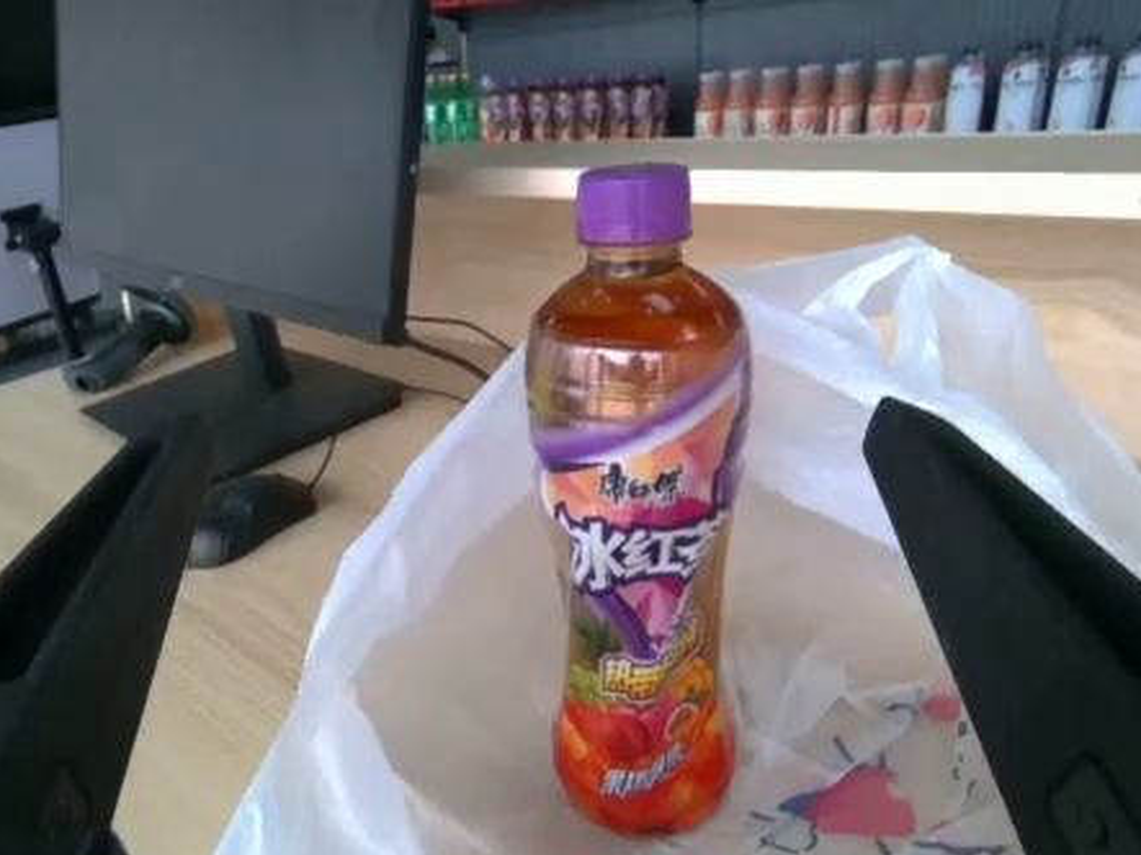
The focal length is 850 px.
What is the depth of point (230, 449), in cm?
60.3
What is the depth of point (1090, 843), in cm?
7.7
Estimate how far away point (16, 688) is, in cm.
7.2
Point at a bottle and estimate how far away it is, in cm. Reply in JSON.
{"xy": [637, 346], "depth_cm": 21.3}
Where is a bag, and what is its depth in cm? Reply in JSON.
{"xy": [833, 696], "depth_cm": 33.1}
